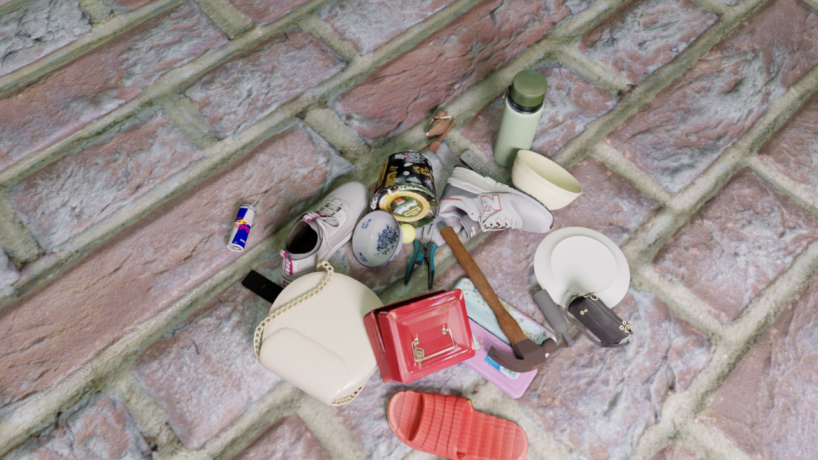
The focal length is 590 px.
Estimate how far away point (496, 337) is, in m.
1.061
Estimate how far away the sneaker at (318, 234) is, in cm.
112.6
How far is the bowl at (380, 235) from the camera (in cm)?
114.3
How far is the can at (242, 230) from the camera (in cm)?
117.0
